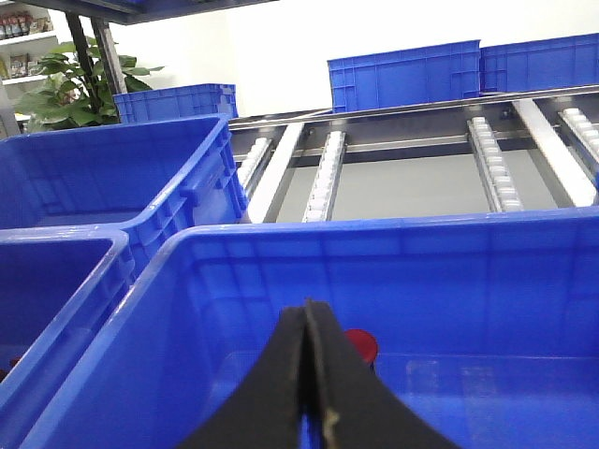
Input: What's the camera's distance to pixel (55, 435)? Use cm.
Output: I'd estimate 26.6 cm.
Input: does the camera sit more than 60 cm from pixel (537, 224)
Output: No
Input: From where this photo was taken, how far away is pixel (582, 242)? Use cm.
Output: About 35.0 cm.
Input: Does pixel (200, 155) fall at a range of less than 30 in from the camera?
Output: Yes
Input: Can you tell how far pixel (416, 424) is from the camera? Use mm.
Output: It's roughly 67 mm from the lens.
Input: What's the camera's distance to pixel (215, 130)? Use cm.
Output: I'd say 62.5 cm.
